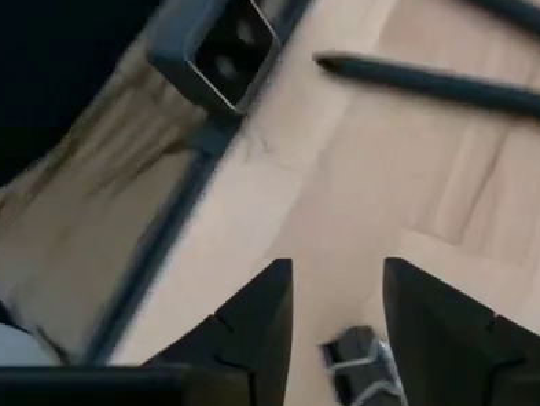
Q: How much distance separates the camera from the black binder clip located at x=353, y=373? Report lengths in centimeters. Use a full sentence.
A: From the viewpoint of this photo, the black binder clip located at x=353, y=373 is 14.9 centimeters away.
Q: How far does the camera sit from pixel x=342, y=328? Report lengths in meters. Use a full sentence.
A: Relative to the camera, pixel x=342, y=328 sits at a depth of 0.163 meters.
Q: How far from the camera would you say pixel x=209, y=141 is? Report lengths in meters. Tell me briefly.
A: Pixel x=209, y=141 appears at a camera distance of 0.217 meters.
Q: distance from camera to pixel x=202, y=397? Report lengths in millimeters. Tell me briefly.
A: The camera is separated from pixel x=202, y=397 by 41 millimeters.
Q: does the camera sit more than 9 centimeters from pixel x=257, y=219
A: Yes.
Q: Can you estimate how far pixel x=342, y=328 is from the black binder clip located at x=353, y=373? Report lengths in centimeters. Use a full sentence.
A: The distance separating the black binder clip located at x=353, y=373 and pixel x=342, y=328 is roughly 1.8 centimeters.
